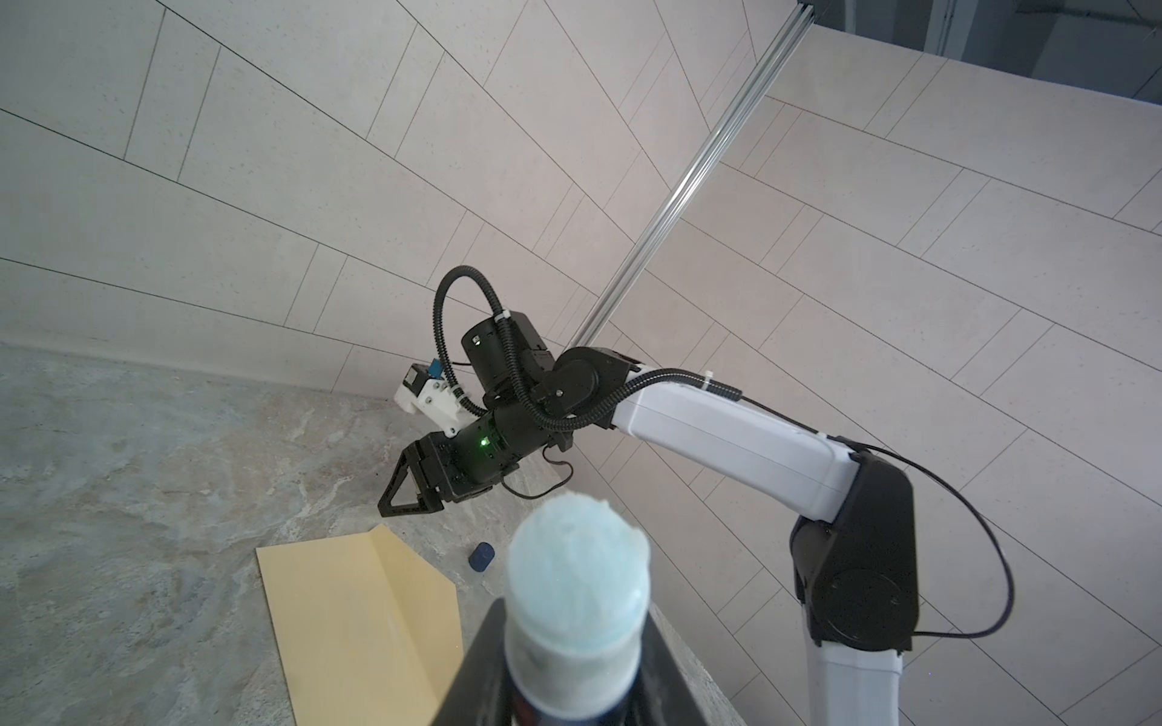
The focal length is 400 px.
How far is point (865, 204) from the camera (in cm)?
68.6
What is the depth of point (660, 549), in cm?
79.2
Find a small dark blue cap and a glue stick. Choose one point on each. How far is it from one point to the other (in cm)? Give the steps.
Small dark blue cap: pixel (482, 555), depth ≈ 51.9 cm
Glue stick: pixel (578, 555), depth ≈ 6.5 cm
Difference in the image plane ≈ 20.5 cm
Depth difference = 51.9 - 6.5 = 45.4 cm
Straight-line distance = √(difference in the image plane² + depth difference²) = √(20.5² + 45.4²) = 49.8 cm
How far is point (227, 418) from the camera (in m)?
0.47
